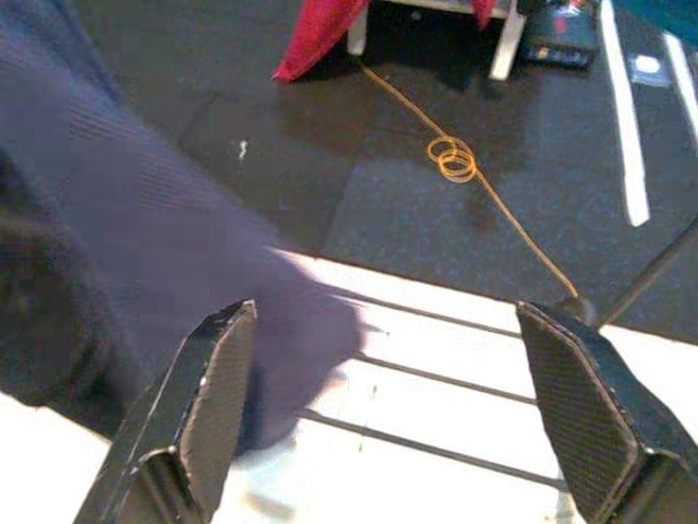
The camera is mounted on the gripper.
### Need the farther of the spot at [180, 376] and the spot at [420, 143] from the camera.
spot at [420, 143]

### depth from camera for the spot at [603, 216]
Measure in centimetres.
105.3

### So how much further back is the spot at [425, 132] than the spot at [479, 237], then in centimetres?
21.2

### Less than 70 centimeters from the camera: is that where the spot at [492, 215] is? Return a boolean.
False

